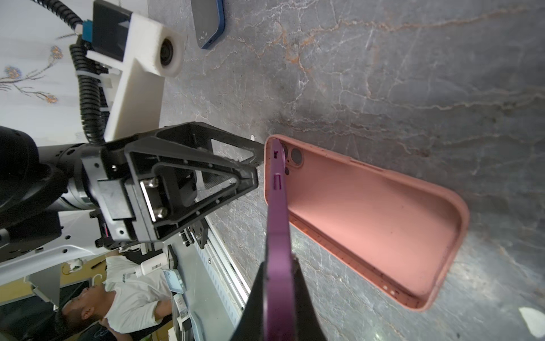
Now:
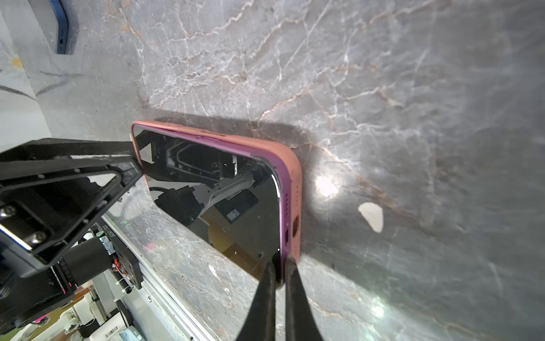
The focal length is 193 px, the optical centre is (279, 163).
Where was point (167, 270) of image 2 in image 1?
[239, 248]
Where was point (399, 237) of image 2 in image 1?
out of view
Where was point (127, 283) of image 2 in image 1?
[187, 238]
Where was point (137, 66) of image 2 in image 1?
[291, 93]
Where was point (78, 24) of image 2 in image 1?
[234, 35]
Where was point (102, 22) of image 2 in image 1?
[265, 45]
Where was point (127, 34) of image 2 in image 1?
[292, 65]
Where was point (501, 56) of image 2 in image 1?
out of view
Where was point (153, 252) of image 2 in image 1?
[229, 228]
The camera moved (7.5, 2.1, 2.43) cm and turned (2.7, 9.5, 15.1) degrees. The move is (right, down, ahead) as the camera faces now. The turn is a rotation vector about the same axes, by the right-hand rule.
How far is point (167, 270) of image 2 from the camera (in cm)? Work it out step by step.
In image 1: (239, 248)
Lens distortion: small, but non-square pixels can throw off triangulation
Estimated depth ~ 25.5 cm
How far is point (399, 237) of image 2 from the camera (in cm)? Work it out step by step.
In image 1: out of view, so can't triangulate
Estimated depth ~ 7.4 cm
